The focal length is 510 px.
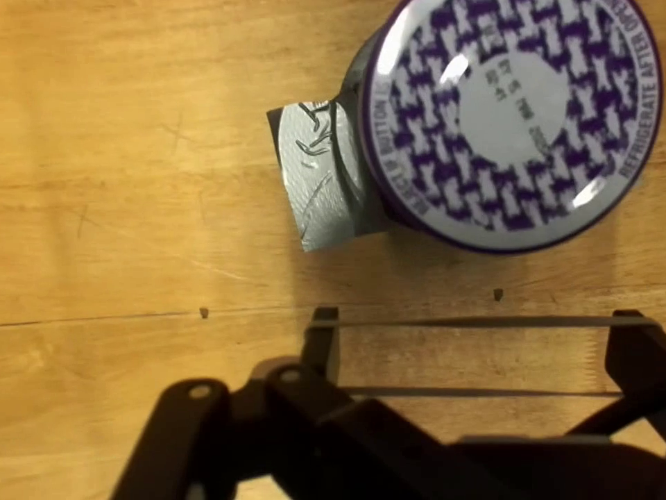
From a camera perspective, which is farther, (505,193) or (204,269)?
(204,269)

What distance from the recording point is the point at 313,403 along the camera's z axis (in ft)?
0.346

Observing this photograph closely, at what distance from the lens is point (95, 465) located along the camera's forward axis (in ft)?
0.977

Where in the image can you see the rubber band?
[473,322]

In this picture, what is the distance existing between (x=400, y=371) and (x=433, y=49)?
0.194m

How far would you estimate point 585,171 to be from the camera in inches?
4.04

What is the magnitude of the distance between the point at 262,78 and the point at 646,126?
0.179 meters

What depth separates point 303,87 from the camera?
9.43 inches

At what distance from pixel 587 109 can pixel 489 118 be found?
0.79 inches

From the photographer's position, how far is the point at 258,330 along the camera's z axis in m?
0.269

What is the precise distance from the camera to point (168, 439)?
0.315 ft

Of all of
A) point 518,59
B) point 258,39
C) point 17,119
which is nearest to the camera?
point 518,59

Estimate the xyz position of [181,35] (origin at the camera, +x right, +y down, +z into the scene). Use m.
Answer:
(-0.069, -0.098, 0.241)

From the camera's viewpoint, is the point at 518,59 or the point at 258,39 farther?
the point at 258,39

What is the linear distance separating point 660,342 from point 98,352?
0.263 m

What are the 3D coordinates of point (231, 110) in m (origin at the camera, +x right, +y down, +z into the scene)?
(-0.047, -0.066, 0.246)

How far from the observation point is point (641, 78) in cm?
9.9

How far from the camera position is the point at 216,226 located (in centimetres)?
26.0
